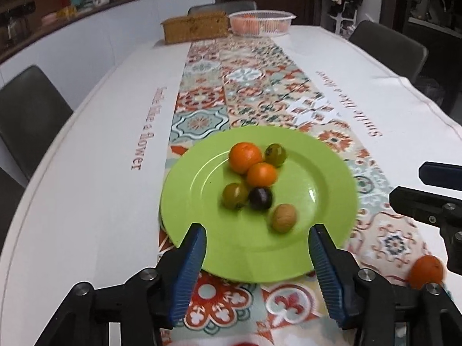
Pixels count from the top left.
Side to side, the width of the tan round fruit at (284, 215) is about 2.4 centimeters.
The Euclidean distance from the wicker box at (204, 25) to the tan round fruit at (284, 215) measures 84.0 centimeters.
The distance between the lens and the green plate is 21.7 centimeters.
